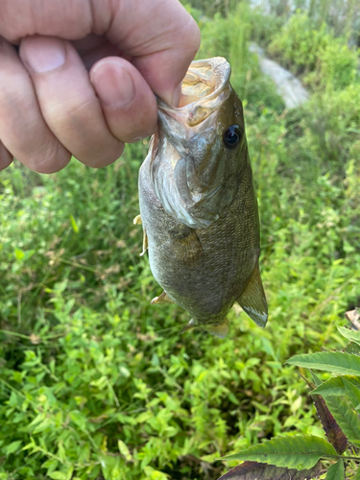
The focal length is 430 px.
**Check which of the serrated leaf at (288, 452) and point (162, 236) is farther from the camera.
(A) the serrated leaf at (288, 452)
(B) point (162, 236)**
(B) point (162, 236)

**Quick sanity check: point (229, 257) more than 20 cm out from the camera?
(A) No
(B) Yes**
(B) Yes

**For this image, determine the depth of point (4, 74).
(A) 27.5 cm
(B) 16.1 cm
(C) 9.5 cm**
(A) 27.5 cm

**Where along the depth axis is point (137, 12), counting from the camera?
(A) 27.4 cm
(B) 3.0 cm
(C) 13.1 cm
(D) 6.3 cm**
(A) 27.4 cm

